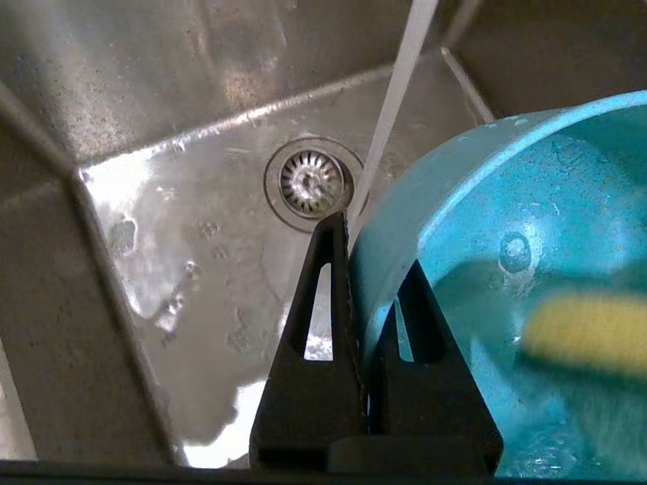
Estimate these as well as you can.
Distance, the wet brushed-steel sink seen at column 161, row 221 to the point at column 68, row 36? Straight line: 18.2 cm.
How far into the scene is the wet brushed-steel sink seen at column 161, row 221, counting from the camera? Somewhere near 43.8 cm.
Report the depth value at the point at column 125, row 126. 42.5 cm from the camera.
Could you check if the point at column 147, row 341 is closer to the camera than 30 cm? no
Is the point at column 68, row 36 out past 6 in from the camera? yes
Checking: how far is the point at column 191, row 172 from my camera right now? About 46.3 cm.
